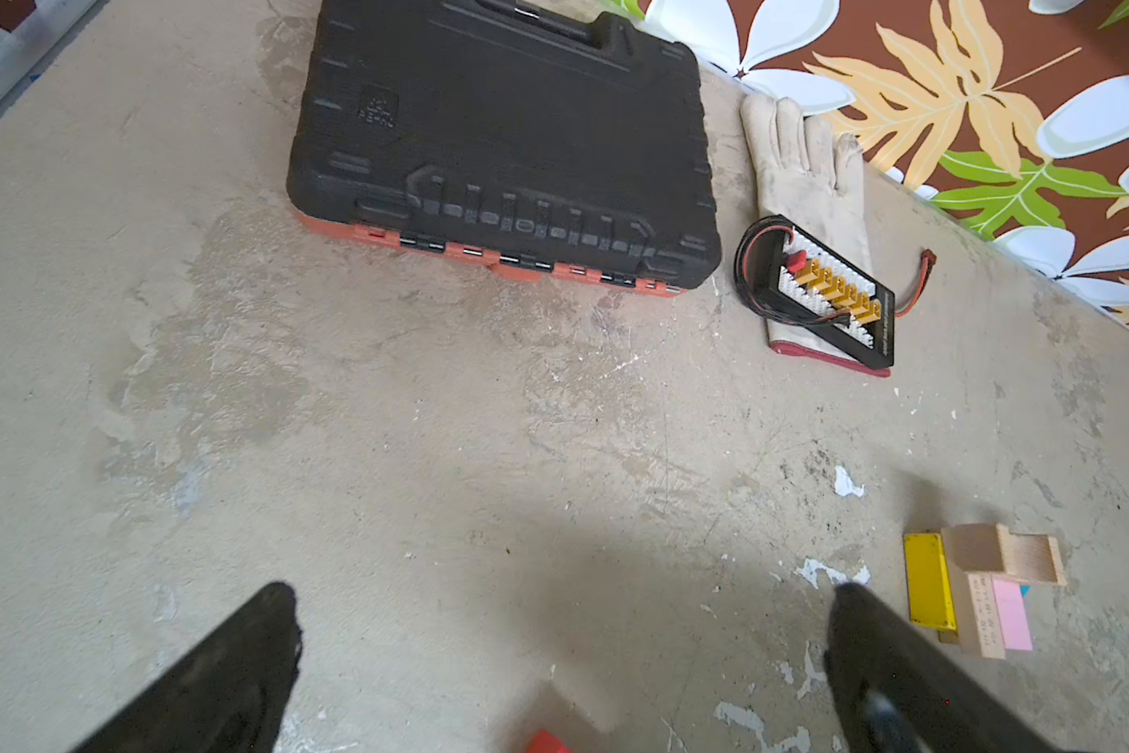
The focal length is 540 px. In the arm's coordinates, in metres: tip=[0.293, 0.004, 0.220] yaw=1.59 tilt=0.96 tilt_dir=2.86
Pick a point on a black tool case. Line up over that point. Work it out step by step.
Black tool case: at (499, 138)
Where the gripper would land: (391, 598)
Offset right in the picture ≈ 0.024 m
Offset up in the picture ≈ 0.225 m
Picture right, in the arm's axes = (cos(yaw), sin(yaw)) = (cos(1.59), sin(1.59)) = (-0.019, 1.000)
Picture up, in the arm's axes = (-sin(yaw), cos(yaw)) = (-1.000, -0.019)
Move = offset right · picture right + offset up · picture up = 0.024 · (-0.019, 1.000) + 0.225 · (-1.000, -0.019) = (-0.225, 0.020) m
Target = tip + move = (0.293, 0.004) + (-0.225, 0.020) = (0.068, 0.024) m
Length of the move = √((-0.225)² + 0.020²) = 0.226 m
Lined up before moving (within 0.02 m)? 0.226 ≥ 0.02, so no
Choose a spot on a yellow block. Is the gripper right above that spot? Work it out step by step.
Yellow block: at (931, 609)
Where the gripper would land: (391, 598)
Offset right in the picture ≈ 0.369 m
Offset up in the picture ≈ -0.013 m
Picture right, in the arm's axes = (cos(yaw), sin(yaw)) = (cos(1.59), sin(1.59)) = (-0.019, 1.000)
Picture up, in the arm's axes = (-sin(yaw), cos(yaw)) = (-1.000, -0.019)
Move = offset right · picture right + offset up · picture up = 0.369 · (-0.019, 1.000) + (-0.013) · (-1.000, -0.019) = (0.006, 0.369) m
Target = tip + move = (0.293, 0.004) + (0.006, 0.369) = (0.299, 0.373) m
Length of the move = √(0.006² + 0.369²) = 0.369 m
Lined up (within 0.02 m)? 0.369 ≥ 0.02, so no
